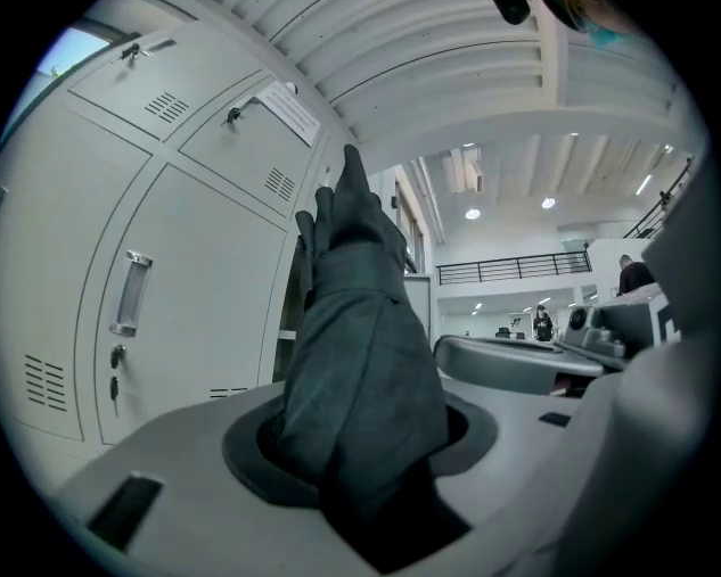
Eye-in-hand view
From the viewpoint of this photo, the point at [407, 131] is 1117 millimeters away.
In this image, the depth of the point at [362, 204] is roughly 93 millimeters.
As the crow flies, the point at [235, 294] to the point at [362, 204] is 263 millimeters.
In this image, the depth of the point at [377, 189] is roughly 1959 millimeters.
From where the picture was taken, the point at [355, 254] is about 91 millimeters away.
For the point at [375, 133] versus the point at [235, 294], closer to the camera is the point at [235, 294].
